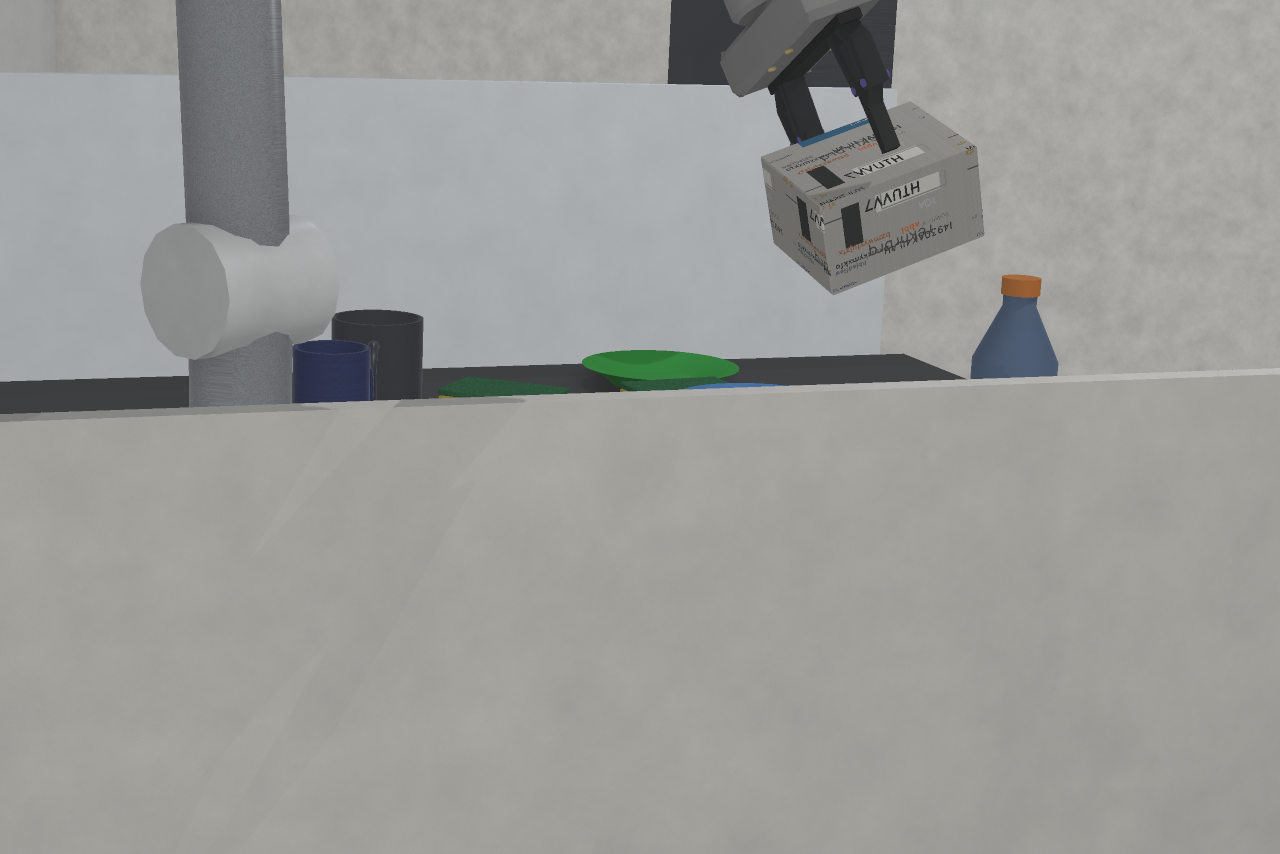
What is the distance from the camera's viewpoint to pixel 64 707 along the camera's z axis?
121.9 centimetres

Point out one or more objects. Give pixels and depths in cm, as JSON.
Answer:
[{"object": "box", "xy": [873, 198], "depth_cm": 114.8}]

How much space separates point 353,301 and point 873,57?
1.253 m

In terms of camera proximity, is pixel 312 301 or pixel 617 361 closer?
pixel 312 301

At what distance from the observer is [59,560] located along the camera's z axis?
1199mm

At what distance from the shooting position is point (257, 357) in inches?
59.67

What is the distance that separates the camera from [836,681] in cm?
140.2

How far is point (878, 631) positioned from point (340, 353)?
61.9 centimetres

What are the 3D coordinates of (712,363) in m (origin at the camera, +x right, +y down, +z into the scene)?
(0.078, -0.068, 2.269)

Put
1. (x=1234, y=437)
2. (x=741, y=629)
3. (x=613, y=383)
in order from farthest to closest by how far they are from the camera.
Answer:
(x=613, y=383) → (x=1234, y=437) → (x=741, y=629)

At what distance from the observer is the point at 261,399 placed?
1.525 metres

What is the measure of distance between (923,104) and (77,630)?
4.142 meters

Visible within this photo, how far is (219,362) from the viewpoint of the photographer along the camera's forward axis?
1.513 metres

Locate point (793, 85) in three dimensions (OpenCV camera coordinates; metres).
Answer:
(0.090, -0.200, 1.236)

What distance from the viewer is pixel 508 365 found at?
7.808 feet

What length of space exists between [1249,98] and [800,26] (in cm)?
401.3

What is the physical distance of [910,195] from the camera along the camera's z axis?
1.157 m

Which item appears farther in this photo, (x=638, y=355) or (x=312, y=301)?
(x=638, y=355)
